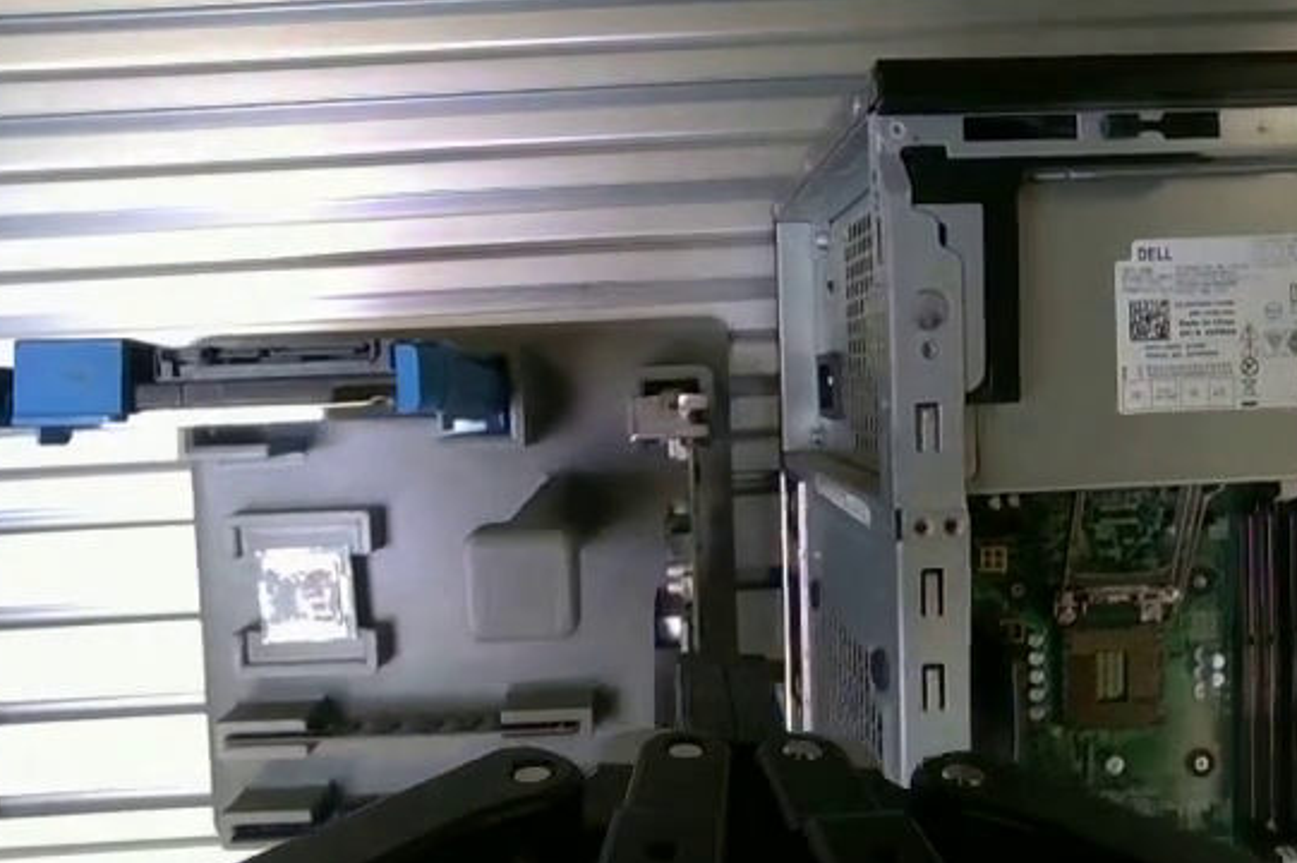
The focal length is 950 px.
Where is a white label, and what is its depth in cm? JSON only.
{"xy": [1259, 320], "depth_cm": 23.1}
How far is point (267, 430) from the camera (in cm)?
34.8
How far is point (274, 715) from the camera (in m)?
0.36
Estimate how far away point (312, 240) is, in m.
0.38
